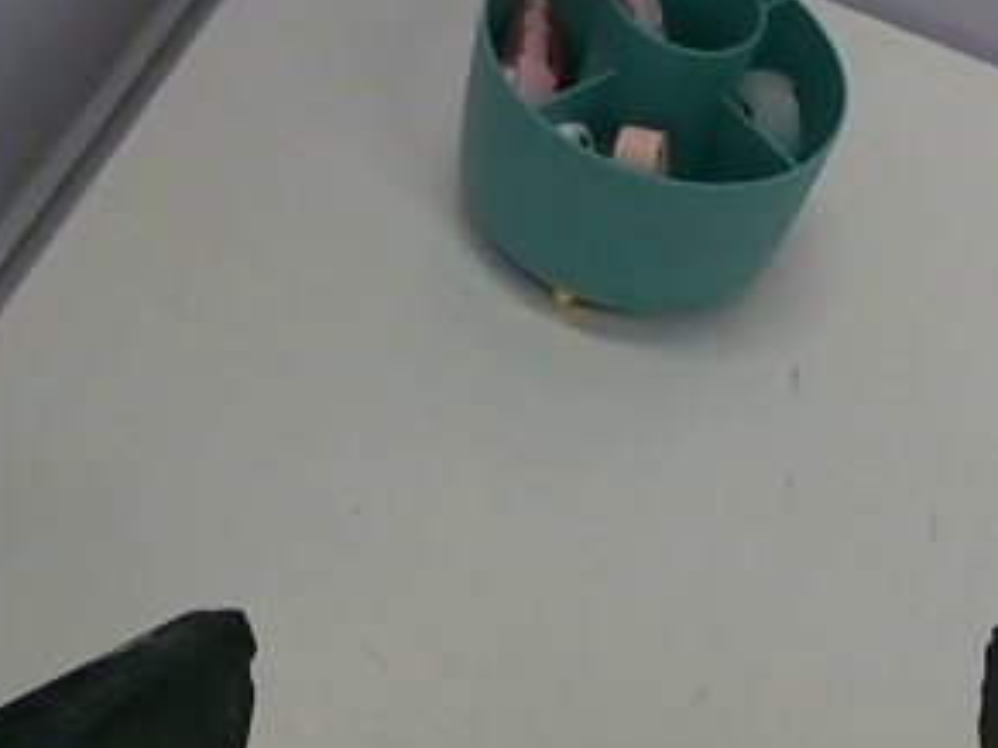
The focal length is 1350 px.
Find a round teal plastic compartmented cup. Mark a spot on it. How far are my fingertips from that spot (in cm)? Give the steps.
Where the fingertips would meet: at (607, 650), depth: about 14.9 cm
Round teal plastic compartmented cup: at (619, 238), depth: about 51.0 cm
Ahead = object depth - fingertip depth = 51.0 - 14.9 = 36.1 cm
Right of the fingertips: about -1.0 cm
Down from the fingertips: about -11.5 cm
Total distance = sqrt(ahead^2 + right^2 + down^2) = sqrt(36.1^2 + (-1.0)^2 + (-11.5)^2) = 37.9 cm
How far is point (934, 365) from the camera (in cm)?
60.3
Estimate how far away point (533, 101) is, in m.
0.53
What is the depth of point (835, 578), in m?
0.53
